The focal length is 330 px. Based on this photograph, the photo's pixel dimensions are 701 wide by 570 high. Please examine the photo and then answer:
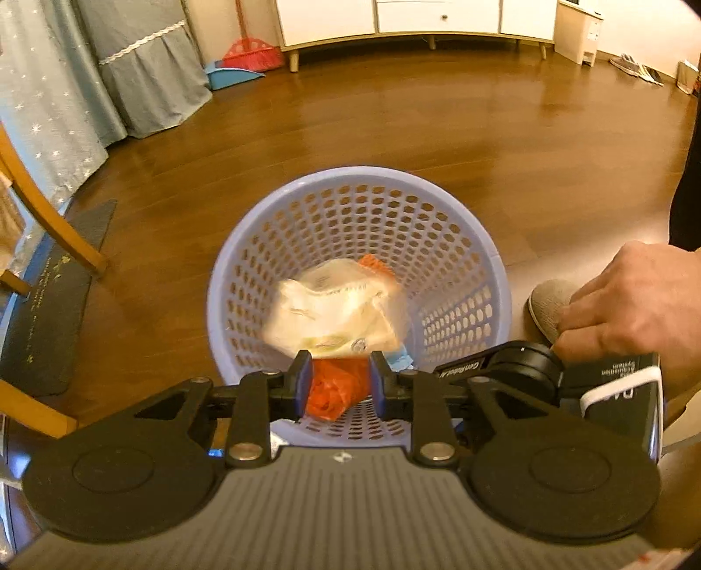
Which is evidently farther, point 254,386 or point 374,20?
point 374,20

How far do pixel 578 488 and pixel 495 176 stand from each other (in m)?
0.708

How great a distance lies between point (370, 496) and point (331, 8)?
138.3 centimetres

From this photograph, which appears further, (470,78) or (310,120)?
(470,78)

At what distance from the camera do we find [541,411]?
0.069 metres

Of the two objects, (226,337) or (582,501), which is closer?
(582,501)

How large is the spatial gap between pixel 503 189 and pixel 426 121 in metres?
0.315

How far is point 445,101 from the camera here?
85.2cm

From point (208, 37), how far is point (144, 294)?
47.85 inches

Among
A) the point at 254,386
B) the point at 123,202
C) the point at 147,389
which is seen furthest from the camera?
the point at 123,202

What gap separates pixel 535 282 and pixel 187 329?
0.579m

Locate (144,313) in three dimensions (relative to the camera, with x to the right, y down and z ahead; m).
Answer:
(-0.366, 0.063, 0.523)

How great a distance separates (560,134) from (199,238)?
0.989 metres

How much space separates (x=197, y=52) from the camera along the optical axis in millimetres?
1026

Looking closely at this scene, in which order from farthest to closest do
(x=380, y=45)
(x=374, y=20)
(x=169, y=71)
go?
(x=380, y=45), (x=374, y=20), (x=169, y=71)

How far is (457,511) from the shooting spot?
42 millimetres

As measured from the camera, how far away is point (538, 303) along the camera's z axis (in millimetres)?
427

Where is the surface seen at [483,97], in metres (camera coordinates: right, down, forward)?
(0.454, -0.586, 0.868)

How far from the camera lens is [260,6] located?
3.310 ft

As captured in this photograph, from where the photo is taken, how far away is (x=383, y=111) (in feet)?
2.732

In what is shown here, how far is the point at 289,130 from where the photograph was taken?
82.8 cm

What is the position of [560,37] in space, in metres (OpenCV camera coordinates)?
(1.301, -1.442, 1.215)

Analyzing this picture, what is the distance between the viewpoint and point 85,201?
0.811 metres
